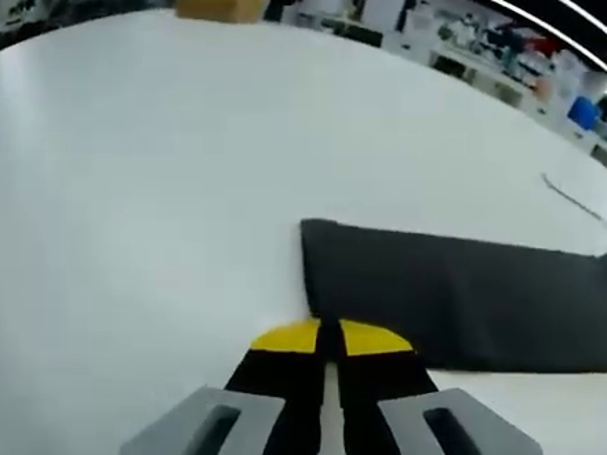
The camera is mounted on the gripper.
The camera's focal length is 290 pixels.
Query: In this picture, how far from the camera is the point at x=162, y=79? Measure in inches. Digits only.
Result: 12.8
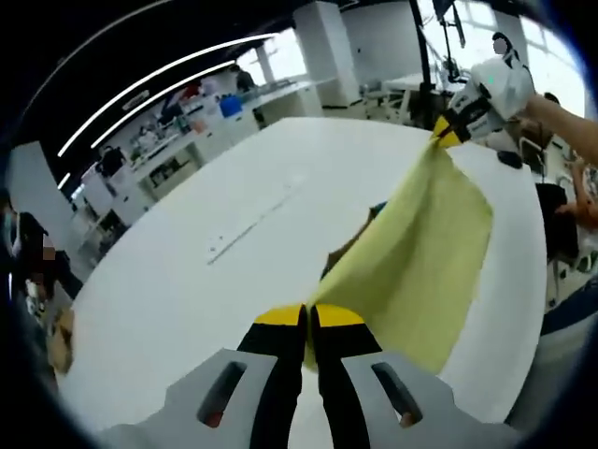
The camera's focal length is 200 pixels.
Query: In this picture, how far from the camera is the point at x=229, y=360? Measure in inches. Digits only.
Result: 2.1
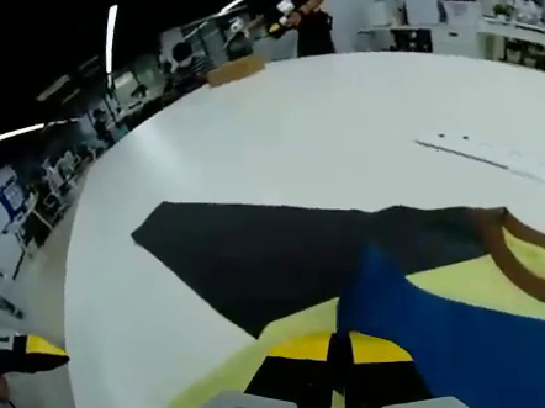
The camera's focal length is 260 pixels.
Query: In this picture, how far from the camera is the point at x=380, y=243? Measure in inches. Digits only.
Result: 8.0
